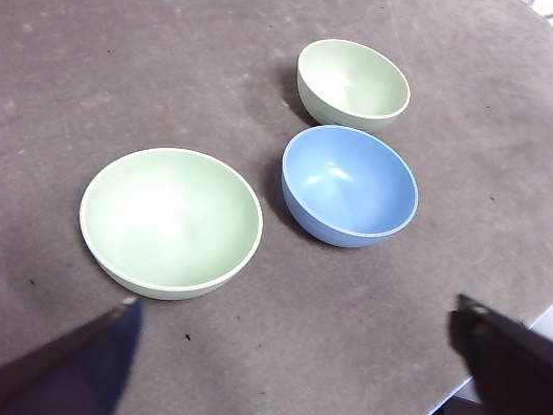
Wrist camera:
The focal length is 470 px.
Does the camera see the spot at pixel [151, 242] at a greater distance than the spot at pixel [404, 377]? yes
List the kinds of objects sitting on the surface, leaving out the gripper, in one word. Bowls
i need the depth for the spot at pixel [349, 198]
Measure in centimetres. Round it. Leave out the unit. 50
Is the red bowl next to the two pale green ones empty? There is no red bowl; the one next to the pale green bowls is blue, and it is empty.
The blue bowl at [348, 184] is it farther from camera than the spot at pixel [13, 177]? yes
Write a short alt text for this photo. Two pale green bowls and a blue bowl sit on a brownish-grey surface, with blurry dark gripper fingers at the lower edges.
